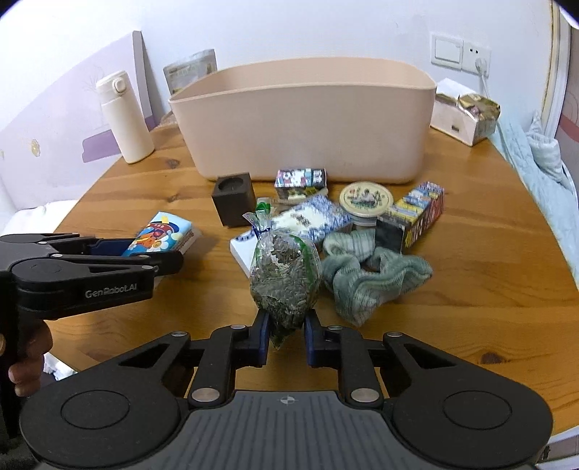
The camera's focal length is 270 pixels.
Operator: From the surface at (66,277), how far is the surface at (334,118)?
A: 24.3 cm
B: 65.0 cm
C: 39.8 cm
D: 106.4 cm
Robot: A
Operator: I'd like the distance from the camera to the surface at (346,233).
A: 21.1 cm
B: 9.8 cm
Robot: A
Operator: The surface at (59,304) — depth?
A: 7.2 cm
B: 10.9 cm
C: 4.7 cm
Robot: B
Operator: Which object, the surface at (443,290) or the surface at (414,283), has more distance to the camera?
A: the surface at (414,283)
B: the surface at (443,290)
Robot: B
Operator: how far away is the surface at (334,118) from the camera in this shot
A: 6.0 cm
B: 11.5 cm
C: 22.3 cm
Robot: C
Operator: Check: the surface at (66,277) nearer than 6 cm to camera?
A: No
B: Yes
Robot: A
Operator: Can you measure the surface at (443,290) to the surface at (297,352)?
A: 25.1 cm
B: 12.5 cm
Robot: B
